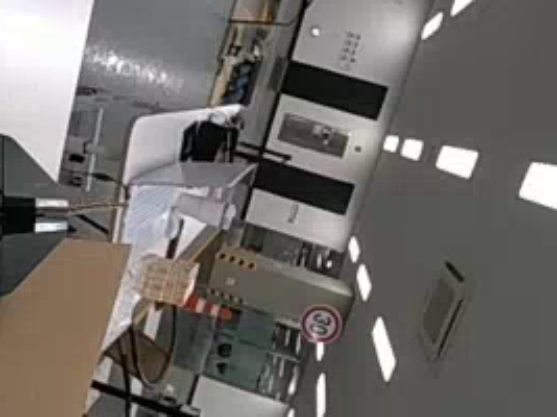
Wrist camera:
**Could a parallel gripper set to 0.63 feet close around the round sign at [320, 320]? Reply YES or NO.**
NO.

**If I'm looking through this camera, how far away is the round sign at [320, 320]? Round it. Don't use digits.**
Seventeen feet.

